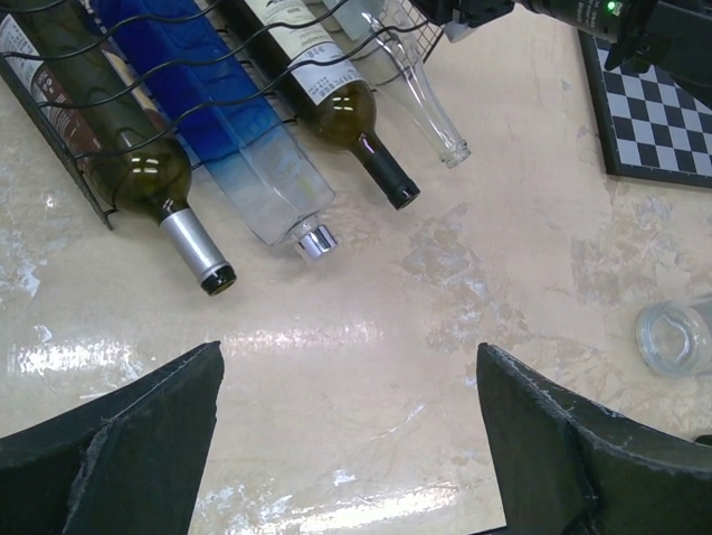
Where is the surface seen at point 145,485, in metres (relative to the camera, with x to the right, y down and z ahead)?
(-0.041, 0.043, 0.095)

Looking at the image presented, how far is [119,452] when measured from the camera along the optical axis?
0.278ft

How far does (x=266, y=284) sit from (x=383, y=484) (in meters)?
0.212

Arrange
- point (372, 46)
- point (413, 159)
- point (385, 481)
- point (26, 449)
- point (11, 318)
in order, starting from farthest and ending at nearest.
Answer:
point (413, 159) → point (372, 46) → point (385, 481) → point (11, 318) → point (26, 449)

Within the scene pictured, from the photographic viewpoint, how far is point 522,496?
0.345 feet

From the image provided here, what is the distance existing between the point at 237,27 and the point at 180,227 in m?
0.210

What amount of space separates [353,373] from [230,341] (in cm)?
11.7

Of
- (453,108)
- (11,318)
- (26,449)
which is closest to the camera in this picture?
(26,449)

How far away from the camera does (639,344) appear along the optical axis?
0.574 meters

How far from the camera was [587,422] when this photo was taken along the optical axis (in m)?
0.084

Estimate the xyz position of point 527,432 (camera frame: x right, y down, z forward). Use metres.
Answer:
(0.037, 0.036, 0.103)

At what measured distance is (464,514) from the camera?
0.451m

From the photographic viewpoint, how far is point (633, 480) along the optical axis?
0.204 ft

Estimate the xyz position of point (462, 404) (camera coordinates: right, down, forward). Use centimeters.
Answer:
(10.8, 13.8, 48.0)

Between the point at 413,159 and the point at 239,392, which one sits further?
the point at 413,159

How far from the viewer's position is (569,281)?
0.565m

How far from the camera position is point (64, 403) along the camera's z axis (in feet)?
1.239

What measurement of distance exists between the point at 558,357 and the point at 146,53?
0.507 meters

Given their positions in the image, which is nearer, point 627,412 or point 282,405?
point 282,405

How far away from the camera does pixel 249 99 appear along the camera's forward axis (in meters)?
0.377

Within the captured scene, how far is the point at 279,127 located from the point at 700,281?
59.9 centimetres

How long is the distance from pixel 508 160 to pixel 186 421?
1.797 ft

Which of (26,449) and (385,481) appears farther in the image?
(385,481)
